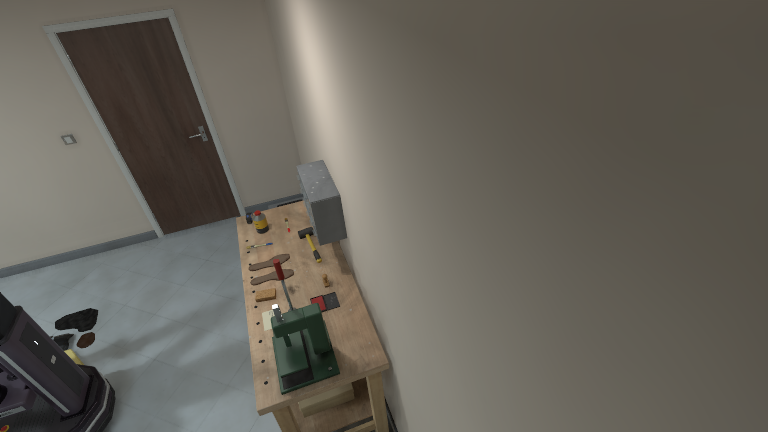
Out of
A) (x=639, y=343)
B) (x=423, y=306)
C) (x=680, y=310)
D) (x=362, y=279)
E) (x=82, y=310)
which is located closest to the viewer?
(x=680, y=310)

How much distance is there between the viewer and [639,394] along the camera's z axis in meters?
0.410

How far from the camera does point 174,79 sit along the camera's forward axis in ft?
11.217

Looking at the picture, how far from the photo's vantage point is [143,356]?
305.6 cm

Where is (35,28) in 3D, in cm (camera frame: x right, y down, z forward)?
(-253.8, -136.6, 292.5)

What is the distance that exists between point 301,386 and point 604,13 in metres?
1.846

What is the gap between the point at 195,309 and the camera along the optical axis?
3387 millimetres

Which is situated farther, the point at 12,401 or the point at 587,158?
the point at 12,401

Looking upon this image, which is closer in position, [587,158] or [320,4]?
[587,158]

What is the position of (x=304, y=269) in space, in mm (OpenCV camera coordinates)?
(-481, 324, 2428)

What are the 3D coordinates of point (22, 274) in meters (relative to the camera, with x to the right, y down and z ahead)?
(-3.494, 0.565, 3.881)

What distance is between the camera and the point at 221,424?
2.608 meters

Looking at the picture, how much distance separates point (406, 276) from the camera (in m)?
1.206

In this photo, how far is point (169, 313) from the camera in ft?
11.062

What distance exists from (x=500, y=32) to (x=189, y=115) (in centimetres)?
374.1

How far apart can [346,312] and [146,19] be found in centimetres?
278.6

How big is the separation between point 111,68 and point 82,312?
2.060 metres

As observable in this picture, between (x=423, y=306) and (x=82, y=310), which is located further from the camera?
(x=82, y=310)

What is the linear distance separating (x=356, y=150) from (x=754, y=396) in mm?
1230

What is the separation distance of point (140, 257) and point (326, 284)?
2.656m

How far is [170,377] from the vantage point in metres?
2.900

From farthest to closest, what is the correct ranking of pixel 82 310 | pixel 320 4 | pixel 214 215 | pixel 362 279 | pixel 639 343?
pixel 214 215 → pixel 82 310 → pixel 362 279 → pixel 320 4 → pixel 639 343

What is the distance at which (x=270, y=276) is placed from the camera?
7.847ft
